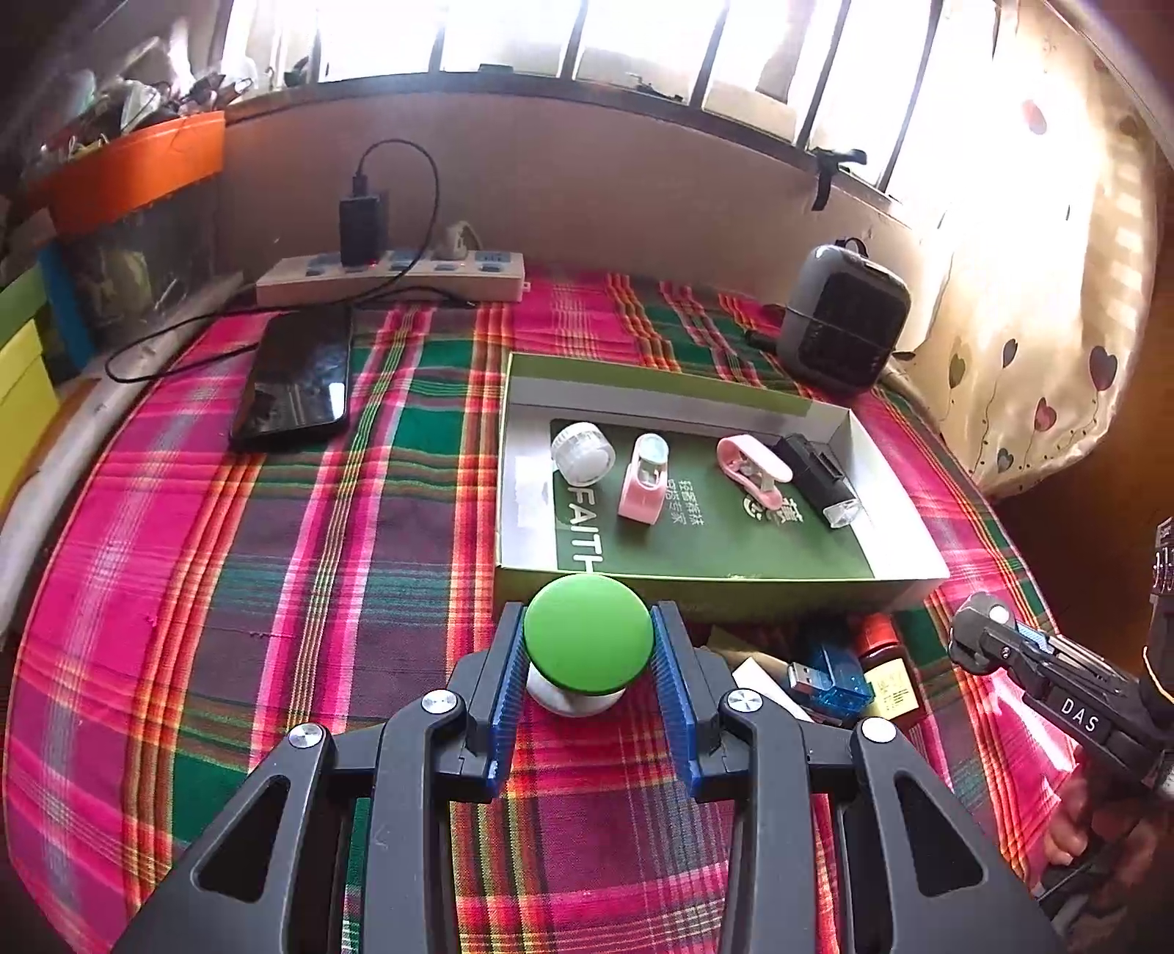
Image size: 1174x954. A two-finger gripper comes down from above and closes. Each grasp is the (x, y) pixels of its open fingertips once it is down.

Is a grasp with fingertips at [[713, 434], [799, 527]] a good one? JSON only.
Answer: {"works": true}

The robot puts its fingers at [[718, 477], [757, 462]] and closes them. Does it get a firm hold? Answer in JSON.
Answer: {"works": true}

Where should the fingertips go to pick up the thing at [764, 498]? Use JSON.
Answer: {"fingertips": [[701, 440], [789, 531]]}

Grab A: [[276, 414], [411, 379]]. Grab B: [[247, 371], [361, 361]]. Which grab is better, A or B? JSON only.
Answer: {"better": "B", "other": "finger_hits_object"}

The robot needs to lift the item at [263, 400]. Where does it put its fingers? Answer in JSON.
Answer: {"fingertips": [[243, 379], [362, 358]]}

